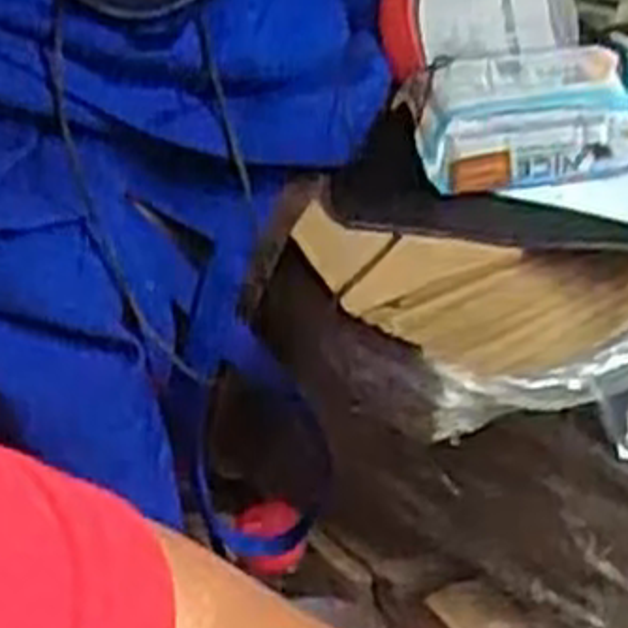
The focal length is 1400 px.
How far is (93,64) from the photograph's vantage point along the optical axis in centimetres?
51.4

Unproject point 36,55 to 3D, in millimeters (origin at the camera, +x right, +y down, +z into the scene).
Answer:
(-94, -87, 509)

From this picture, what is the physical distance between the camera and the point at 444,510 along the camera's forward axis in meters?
0.70

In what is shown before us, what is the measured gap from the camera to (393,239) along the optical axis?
1.699 feet

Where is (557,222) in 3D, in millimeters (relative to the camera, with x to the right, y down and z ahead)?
(89, -33, 515)

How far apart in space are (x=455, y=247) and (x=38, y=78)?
155 millimetres

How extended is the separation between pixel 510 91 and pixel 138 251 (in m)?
0.15

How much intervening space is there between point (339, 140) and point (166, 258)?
0.08 m

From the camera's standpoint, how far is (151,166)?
0.52 meters

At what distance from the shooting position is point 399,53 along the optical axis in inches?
21.25

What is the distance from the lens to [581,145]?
512 mm

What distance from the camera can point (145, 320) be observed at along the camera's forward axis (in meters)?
0.51

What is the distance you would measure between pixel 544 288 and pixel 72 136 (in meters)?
0.17

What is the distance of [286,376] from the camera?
0.56 metres

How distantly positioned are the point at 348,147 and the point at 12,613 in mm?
338

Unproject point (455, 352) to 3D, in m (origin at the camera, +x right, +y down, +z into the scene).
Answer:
(0.051, 0.014, 0.504)

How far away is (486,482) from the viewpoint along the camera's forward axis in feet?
2.23
